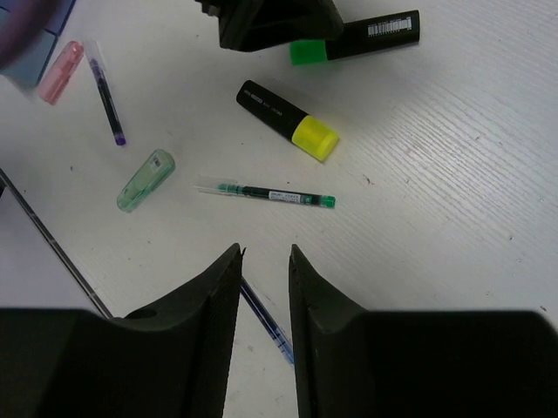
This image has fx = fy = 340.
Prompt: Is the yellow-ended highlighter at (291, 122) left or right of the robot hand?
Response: right

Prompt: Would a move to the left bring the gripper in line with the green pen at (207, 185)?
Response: Yes.

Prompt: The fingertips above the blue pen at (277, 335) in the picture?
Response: Yes.

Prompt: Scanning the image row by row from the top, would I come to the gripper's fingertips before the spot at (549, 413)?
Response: Yes.

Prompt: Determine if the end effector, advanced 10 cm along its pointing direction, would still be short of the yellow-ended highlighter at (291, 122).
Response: Yes.

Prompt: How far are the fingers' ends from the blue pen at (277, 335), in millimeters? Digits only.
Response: 183

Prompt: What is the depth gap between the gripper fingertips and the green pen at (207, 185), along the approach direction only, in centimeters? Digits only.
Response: 15.6

